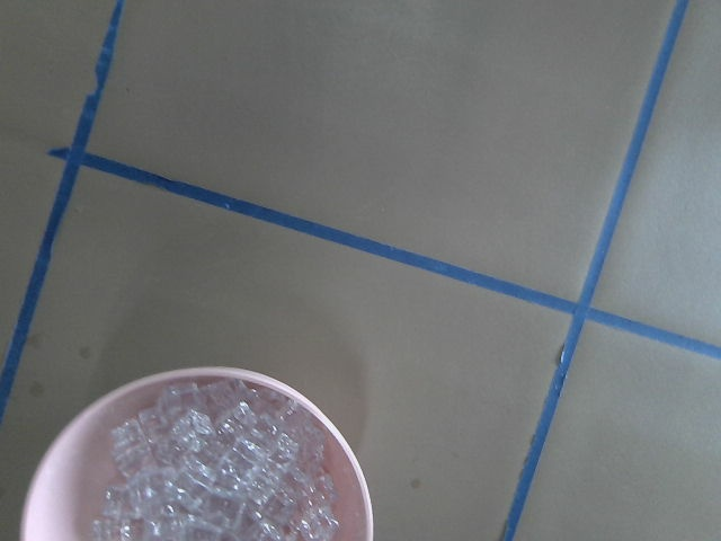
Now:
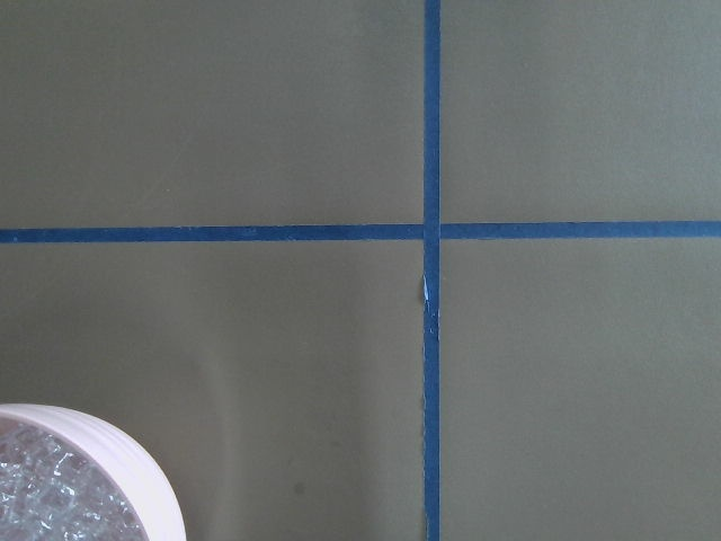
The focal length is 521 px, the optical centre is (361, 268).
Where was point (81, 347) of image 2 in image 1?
[263, 320]
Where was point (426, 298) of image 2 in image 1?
[561, 360]
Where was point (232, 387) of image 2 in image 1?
[386, 389]
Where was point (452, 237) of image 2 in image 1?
[595, 320]
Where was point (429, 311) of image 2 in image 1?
[560, 371]
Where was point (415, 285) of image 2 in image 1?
[556, 348]
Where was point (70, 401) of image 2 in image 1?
[238, 364]
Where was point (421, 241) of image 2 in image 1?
[571, 316]
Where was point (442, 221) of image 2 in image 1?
[591, 305]
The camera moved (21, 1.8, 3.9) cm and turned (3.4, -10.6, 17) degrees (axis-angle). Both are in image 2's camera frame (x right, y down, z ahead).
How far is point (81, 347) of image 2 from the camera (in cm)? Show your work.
In image 1: (263, 320)
Lens distortion: small
Without the rotation = (263, 320) rotated by (-3.4, 10.6, -17) degrees = (383, 362)
Disparity in x = 383 - 81 = 302 px
Pixels from centre = 383 - 361 = 22 px
Depth = (focal length * move right - pixels from centre * move ahead) / disparity = (521 * 21 - 22 * 3.9) / 302 = (10941 - 85.8) / 302 = 10855.2 / 302 = 35.9 cm
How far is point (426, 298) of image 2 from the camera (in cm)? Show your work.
In image 1: (561, 360)
Lens distortion: small
Without the rotation = (561, 360) rotated by (-3.4, 10.6, -17) degrees = (709, 318)
Disparity in x = 709 - 426 = 283 px
Pixels from centre = 709 - 361 = 348 px
Depth = (focal length * move right - pixels from centre * move ahead) / disparity = (521 * 21 - 348 * 3.9) / 283 = (10941 - 1357.2) / 283 = 9583.8 / 283 = 33.9 cm
